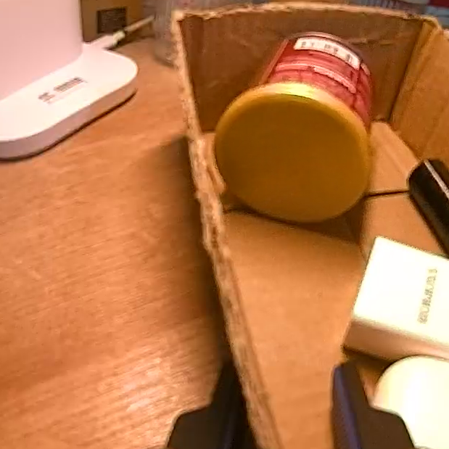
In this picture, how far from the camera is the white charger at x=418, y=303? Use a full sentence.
The z-distance from the camera to the white charger at x=418, y=303 is 13.0 cm.
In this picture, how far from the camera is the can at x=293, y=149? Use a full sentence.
The z-distance from the camera to the can at x=293, y=149 is 14.9 cm.
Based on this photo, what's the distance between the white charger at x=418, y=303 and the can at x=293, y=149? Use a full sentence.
The actual distance between the white charger at x=418, y=303 and the can at x=293, y=149 is close to 6.6 cm.
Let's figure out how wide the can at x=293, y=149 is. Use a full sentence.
From the image, the width of the can at x=293, y=149 is estimated at 5.2 cm.
